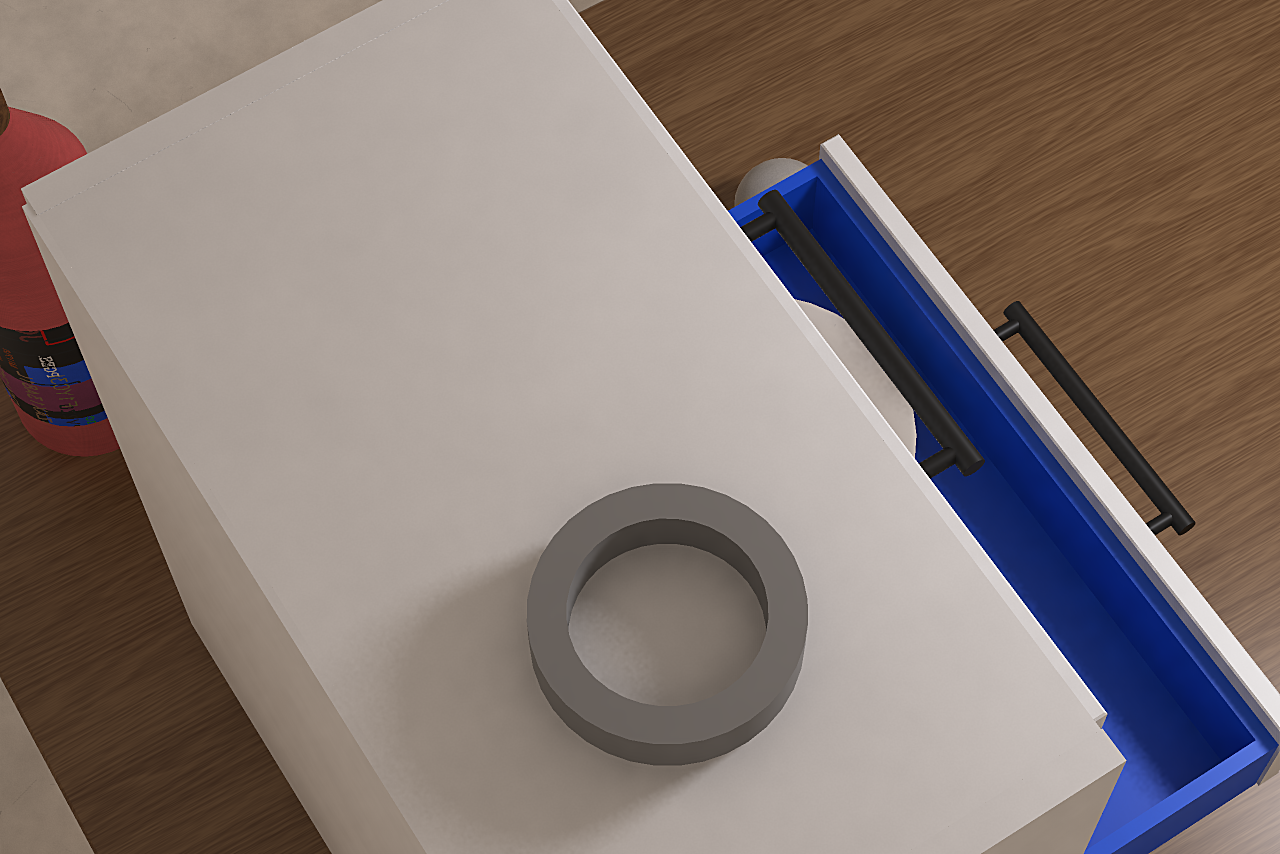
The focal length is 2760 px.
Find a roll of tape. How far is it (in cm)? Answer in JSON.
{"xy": [685, 526], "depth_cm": 105.9}
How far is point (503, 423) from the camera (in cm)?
109.9
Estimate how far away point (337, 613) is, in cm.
106.4
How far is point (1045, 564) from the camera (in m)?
1.46
